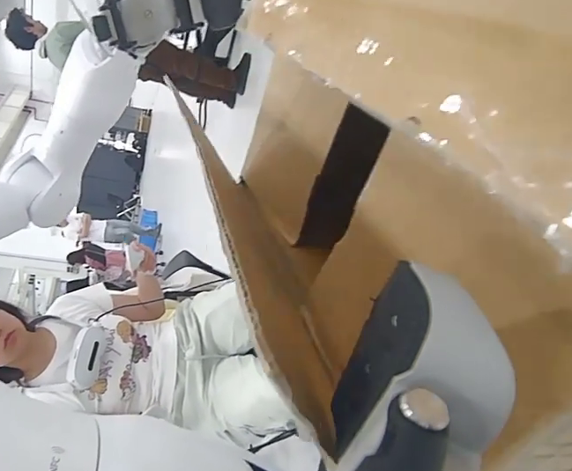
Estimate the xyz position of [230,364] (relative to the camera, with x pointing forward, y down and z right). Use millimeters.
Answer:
(1018, 319, -140)

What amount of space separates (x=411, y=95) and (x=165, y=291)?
1.214 meters

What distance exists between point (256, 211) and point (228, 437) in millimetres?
819

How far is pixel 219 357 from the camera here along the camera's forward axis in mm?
1056

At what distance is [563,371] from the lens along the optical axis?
0.392 feet

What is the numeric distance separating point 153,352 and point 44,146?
67.1 cm

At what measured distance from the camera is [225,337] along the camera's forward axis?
103.8 centimetres

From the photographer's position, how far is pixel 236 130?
2962 millimetres

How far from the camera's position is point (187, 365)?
3.418ft

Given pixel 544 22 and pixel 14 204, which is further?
pixel 14 204

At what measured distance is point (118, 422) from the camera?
41.8cm

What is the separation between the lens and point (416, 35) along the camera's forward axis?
15.3cm

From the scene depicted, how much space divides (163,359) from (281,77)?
894mm

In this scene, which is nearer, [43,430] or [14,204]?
[43,430]

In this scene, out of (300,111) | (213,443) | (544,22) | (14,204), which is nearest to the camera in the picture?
(544,22)

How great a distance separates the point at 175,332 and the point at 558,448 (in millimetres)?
1052

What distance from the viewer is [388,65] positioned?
158 mm

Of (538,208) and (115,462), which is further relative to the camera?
(115,462)

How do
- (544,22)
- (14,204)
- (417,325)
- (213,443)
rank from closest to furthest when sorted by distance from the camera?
1. (417,325)
2. (544,22)
3. (213,443)
4. (14,204)

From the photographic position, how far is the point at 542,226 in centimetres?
9.9

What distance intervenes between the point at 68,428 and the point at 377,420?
1.316 feet

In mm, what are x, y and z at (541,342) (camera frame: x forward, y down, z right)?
(127, 29, 68)

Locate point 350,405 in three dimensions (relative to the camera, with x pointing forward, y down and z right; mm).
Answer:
(97, 38, 14)
